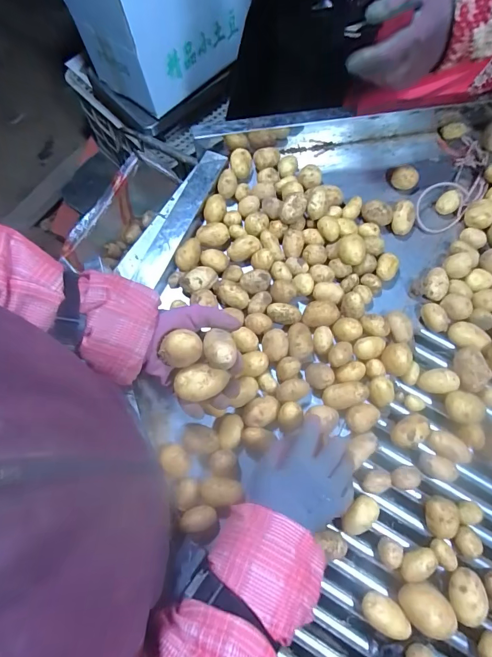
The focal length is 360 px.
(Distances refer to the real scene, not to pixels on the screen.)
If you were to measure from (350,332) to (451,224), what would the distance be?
264 millimetres

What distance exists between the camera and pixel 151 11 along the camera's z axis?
2.841 ft

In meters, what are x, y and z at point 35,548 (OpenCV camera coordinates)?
(-0.091, 0.096, 0.155)

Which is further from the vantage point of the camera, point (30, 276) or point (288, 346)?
point (288, 346)

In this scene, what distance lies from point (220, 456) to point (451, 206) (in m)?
0.512

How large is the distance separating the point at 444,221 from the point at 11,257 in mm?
597

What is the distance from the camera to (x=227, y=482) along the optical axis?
1.451 feet

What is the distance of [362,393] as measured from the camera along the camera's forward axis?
46.5 centimetres

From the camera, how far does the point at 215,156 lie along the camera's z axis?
1.981 ft

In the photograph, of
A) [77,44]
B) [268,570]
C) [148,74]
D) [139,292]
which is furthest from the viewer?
[77,44]

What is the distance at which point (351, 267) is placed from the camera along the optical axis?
0.534 metres

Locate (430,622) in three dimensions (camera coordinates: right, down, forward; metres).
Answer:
(0.204, 0.323, 0.368)

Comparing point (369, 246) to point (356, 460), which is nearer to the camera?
point (356, 460)

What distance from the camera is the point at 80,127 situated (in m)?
1.538

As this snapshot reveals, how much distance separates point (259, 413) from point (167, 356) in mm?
140

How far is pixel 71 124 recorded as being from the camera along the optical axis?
5.156ft

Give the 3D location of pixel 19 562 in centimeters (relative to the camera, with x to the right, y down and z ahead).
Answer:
(-9.3, 9.7, 14.7)

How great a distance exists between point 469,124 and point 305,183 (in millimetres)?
319

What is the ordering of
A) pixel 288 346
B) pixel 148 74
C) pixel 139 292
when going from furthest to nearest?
pixel 148 74 > pixel 288 346 > pixel 139 292

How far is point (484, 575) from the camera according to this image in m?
0.410

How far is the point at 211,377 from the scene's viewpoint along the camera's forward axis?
419 mm

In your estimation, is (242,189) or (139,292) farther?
(242,189)

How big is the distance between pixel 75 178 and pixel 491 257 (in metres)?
1.415
